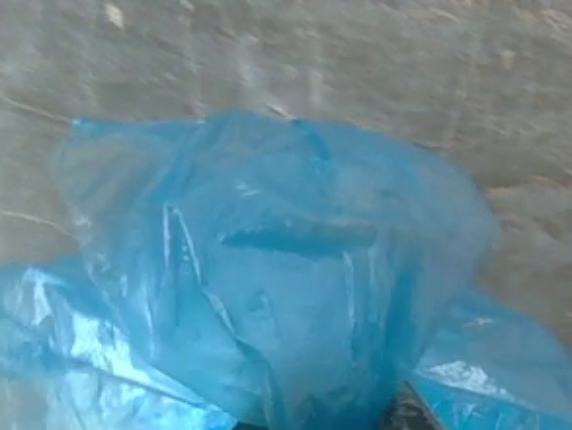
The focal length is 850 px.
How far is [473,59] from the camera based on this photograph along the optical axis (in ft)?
0.866

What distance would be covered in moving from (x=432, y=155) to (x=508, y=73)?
36 millimetres

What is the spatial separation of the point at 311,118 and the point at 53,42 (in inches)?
2.98

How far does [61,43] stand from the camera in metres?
0.246

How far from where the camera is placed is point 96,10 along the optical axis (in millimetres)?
247

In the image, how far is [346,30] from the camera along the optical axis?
0.258 meters

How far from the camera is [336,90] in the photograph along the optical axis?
25.8 cm

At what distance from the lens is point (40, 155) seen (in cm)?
24.5

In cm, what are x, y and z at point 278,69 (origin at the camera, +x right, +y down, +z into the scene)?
(-0.2, -4.3, 25.5)

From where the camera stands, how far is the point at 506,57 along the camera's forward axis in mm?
266

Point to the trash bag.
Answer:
(274, 258)

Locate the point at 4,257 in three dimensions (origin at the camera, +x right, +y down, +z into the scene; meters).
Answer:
(-0.079, 0.012, 0.244)

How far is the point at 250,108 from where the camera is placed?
0.833 ft
